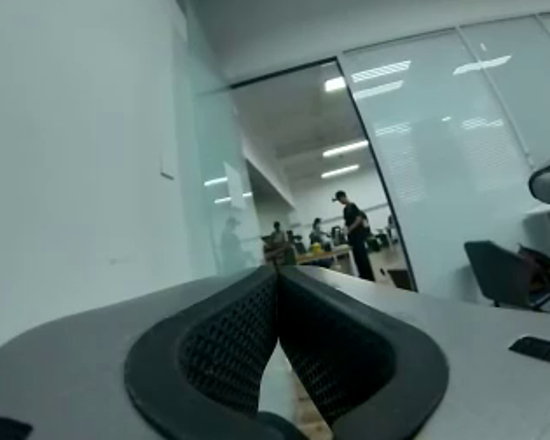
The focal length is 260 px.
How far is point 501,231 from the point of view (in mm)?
1520

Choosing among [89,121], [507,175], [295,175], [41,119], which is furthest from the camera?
[295,175]

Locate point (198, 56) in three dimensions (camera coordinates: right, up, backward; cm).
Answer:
(-38.7, 78.3, -109.2)

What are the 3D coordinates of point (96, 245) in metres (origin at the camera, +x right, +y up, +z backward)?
(-0.389, -0.076, -0.539)

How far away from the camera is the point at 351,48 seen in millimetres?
1690

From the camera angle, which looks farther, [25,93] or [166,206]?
[166,206]

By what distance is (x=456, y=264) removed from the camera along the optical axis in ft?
5.140

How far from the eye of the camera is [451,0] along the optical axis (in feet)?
5.074

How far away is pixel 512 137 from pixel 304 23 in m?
1.879

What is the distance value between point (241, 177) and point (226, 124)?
33.7 centimetres

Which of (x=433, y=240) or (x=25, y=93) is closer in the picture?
(x=25, y=93)

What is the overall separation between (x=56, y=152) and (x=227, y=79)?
1678mm

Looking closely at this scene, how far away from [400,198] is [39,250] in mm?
1759

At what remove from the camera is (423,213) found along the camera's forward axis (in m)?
1.615

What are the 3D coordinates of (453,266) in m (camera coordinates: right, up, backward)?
(1.118, -0.351, -1.569)

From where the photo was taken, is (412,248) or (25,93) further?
(412,248)

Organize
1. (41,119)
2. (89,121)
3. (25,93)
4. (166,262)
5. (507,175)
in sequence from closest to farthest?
(25,93) < (41,119) < (89,121) < (166,262) < (507,175)

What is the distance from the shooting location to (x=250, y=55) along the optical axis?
70.89 inches

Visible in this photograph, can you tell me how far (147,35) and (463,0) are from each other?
265.6cm

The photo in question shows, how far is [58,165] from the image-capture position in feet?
1.448

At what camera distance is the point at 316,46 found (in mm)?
1730

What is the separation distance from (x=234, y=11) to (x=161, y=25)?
1307 millimetres

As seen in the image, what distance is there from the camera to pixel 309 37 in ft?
5.704
